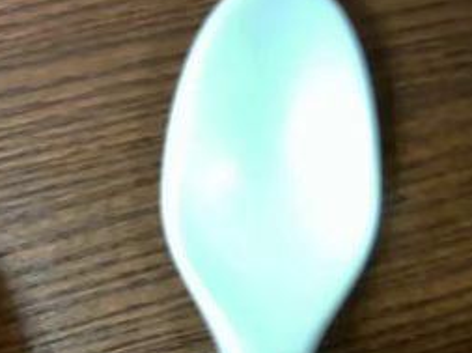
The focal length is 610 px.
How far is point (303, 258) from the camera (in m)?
0.092
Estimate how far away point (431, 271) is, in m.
0.101
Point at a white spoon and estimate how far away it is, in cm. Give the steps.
Location: (269, 200)
Edges: (181, 272), (359, 272)
Apparent span = 359 - 181 = 178 px
Real span ≈ 2.7 cm
Distance from the camera = focal length × real span / apparent span = 610 × 2.7 / 178 = 9.3 cm
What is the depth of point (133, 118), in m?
0.102
